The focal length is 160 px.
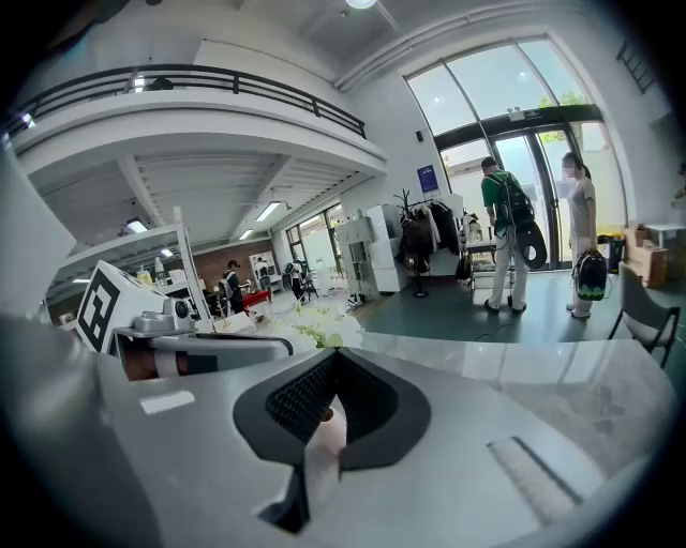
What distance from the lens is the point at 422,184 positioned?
2.529 metres

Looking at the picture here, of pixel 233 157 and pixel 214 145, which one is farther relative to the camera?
pixel 233 157

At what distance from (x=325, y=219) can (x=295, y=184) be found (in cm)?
164.0

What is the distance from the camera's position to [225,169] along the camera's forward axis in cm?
184.9

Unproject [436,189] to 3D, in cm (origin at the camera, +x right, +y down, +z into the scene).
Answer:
(166.1, -135.8, 240.4)

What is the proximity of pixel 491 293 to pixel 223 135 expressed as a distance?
363.9 cm

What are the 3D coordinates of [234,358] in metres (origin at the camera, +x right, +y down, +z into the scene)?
(-0.077, 0.065, 0.098)

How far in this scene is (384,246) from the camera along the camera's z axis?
286.1 centimetres

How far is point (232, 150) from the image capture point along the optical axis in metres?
1.539

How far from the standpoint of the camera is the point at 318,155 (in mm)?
1899

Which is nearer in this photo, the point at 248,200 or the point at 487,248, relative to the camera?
the point at 487,248

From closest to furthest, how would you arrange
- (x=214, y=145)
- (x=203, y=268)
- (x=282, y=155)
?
(x=214, y=145) → (x=282, y=155) → (x=203, y=268)

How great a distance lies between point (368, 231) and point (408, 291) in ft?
4.545

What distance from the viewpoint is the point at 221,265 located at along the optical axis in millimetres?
4518

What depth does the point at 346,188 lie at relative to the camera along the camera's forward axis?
360.0 cm

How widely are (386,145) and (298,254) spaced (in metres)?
3.838

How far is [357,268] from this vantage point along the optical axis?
3.539 m
